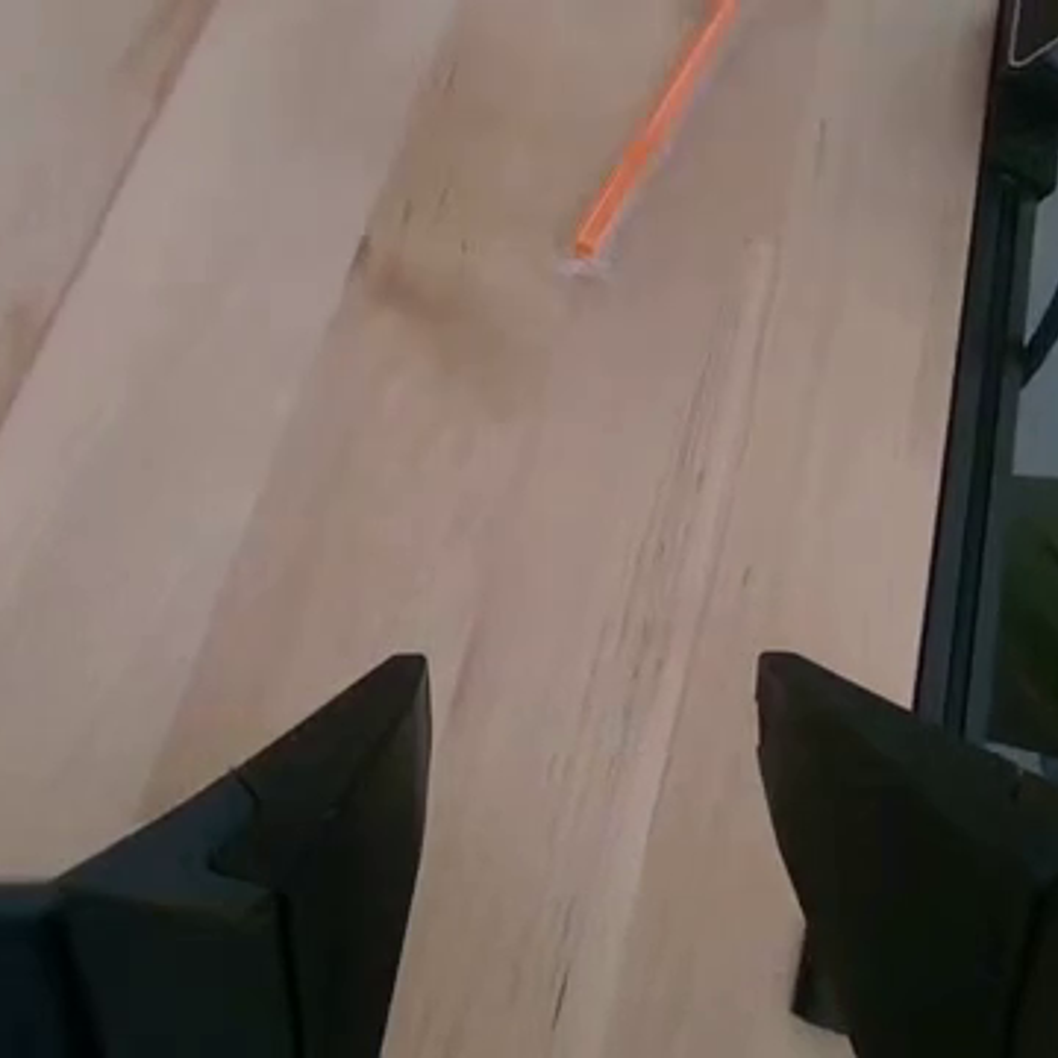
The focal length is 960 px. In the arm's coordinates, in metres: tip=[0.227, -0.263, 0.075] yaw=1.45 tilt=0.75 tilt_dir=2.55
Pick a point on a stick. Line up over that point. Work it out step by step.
Stick: at (653, 133)
Going straight down, the gripper lands at: (410, 754)
Error right in the picture ≈ 0.054 m
Error up in the picture ≈ 0.151 m
Picture right, in the arm's axes = (cos(yaw), sin(yaw)) = (cos(1.45), sin(1.45)) = (0.121, 0.993)
Picture up, in the arm's axes = (-sin(yaw), cos(yaw)) = (-0.993, 0.121)
Move = error right * picture right + error up * picture up = 0.054 * (0.121, 0.993) + 0.151 * (-0.993, 0.121) = (-0.143, 0.072) m
Goal = tip + move = (0.227, -0.263) + (-0.143, 0.072) = (0.084, -0.191) m
Length of the move = sqrt((-0.143)^2 + 0.072^2) = 0.160 m
Lined up before moving (within 0.02 m)? 0.160 >= 0.02, so no
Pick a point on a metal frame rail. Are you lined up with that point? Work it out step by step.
Metal frame rail: at (977, 442)
Going straight down, the gripper lands at: (410, 754)
Error right in the picture ≈ 0.146 m
Error up in the picture ≈ 0.082 m
Picture right, in the arm's axes = (cos(yaw), sin(yaw)) = (cos(1.45), sin(1.45)) = (0.121, 0.993)
Picture up, in the arm's axes = (-sin(yaw), cos(yaw)) = (-0.993, 0.121)
Move = error right * picture right + error up * picture up = 0.146 * (0.121, 0.993) + 0.082 * (-0.993, 0.121) = (-0.064, 0.155) m
Goal = tip + move = (0.227, -0.263) + (-0.064, 0.155) = (0.163, -0.108) m
Length of the move = sqrt((-0.064)^2 + 0.155^2) = 0.168 m
Lined up (within 0.02 m)? 0.168 >= 0.02, so no
